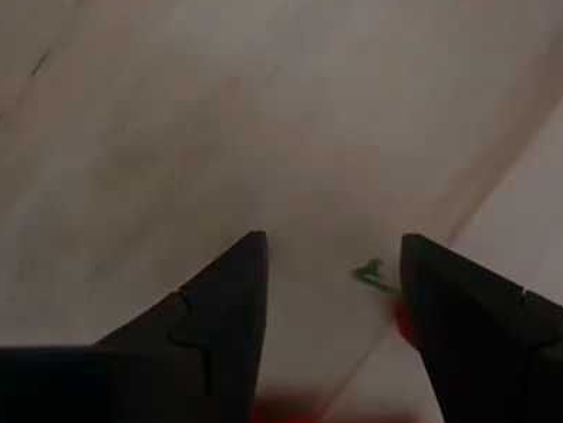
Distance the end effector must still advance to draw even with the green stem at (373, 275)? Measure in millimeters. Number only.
10
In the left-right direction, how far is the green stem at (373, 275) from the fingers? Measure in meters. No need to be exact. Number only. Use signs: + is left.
-0.01
